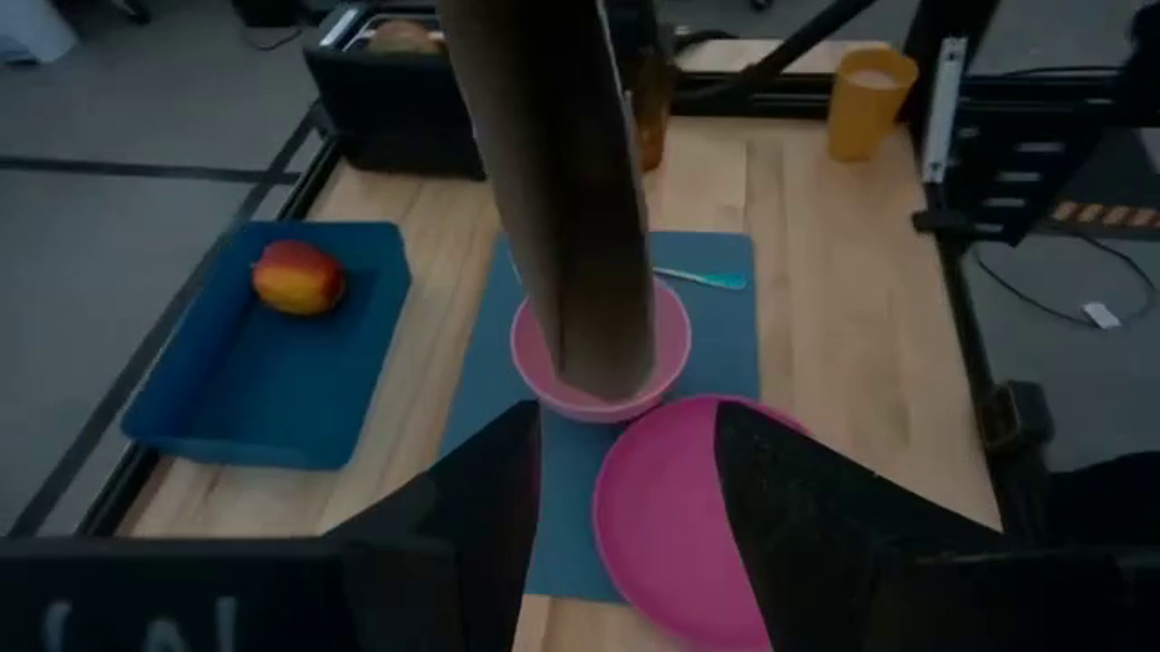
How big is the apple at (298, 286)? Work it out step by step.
Real size ~ 7.4 cm
Endpoints: (298, 241), (298, 314)
Size in the image = 314 - 241 = 73 px
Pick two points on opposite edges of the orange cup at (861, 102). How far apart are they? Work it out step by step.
Real size ~ 7.3 cm
Endpoints: (835, 90), (894, 118)
Size in the image = sqrt((894 - 835)**2 + (118 - 90)**2) = 65 px
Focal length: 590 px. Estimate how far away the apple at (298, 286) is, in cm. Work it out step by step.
Distance from the camera = focal length * real size / size in the image = 590 * 7.4 / 73 = 59.8 cm
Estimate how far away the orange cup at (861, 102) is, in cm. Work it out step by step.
Distance from the camera = focal length * real size / size in the image = 590 * 7.3 / 65 = 66.3 cm
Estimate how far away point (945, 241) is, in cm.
62.4
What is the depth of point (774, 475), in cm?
8.1
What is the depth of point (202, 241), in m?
2.08
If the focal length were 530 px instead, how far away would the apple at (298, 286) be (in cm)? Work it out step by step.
Distance from the camera = focal length * real size / size in the image = 530 * 7.4 / 73 = 53.7 cm
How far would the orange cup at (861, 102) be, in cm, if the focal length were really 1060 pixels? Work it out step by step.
Distance from the camera = focal length * real size / size in the image = 1060 * 7.3 / 65 = 119.0 cm
